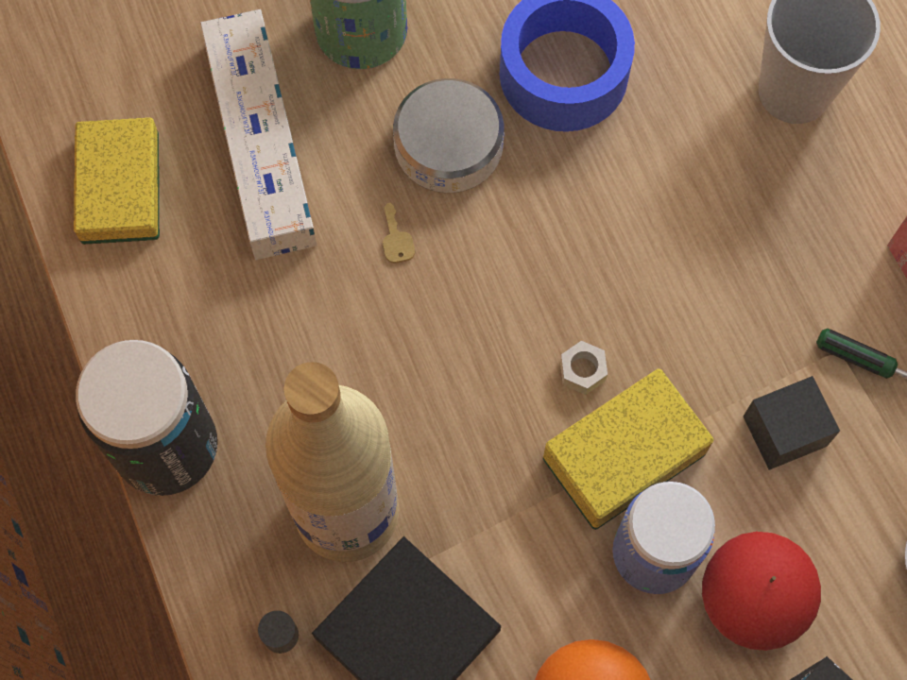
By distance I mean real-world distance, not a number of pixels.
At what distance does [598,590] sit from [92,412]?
37.7cm

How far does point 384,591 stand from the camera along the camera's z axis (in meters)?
1.120

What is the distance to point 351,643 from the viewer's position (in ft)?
3.637

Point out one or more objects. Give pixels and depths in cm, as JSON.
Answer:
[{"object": "block", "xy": [791, 422], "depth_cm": 114.2}, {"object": "screwdriver", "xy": [859, 354], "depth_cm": 118.7}]

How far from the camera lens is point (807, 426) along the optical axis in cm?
114.1

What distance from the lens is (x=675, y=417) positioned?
3.763 feet

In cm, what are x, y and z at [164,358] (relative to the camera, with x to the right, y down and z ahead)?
(-19.0, 1.2, 105.9)

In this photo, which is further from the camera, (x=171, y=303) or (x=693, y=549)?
(x=171, y=303)

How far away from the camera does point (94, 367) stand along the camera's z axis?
1.057 m

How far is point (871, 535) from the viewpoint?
116.0 cm

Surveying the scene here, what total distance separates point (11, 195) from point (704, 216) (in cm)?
126.5

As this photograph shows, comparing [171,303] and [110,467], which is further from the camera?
[110,467]

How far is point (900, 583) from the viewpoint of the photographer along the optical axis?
1148 millimetres

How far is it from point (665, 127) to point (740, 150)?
6.1cm

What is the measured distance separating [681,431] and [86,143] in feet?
1.645

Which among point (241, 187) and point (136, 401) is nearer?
point (136, 401)

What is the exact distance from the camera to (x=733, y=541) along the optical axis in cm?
110.3

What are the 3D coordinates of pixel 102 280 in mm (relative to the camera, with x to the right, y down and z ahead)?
(-267, -45, 1225)
